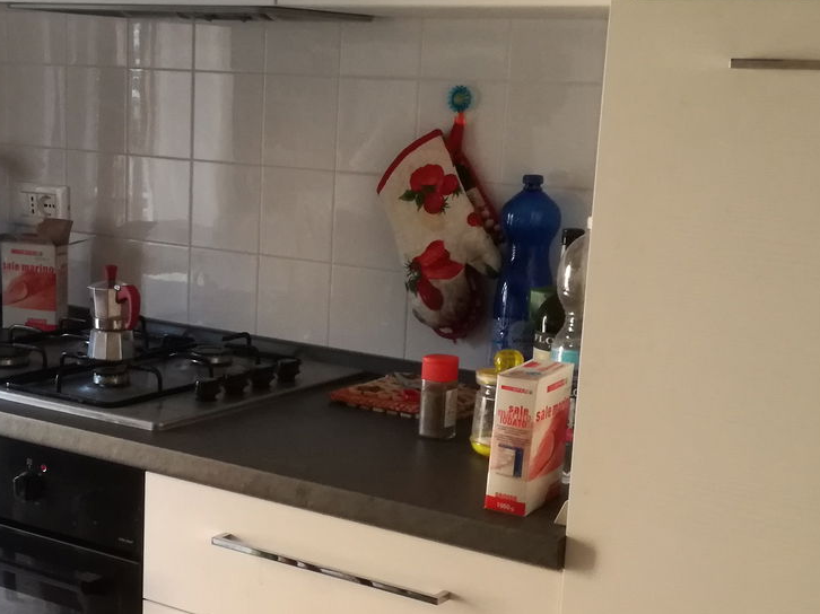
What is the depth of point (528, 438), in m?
1.561
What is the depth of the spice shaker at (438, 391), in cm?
188.0
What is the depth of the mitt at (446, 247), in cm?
218.7
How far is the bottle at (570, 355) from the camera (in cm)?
167.1
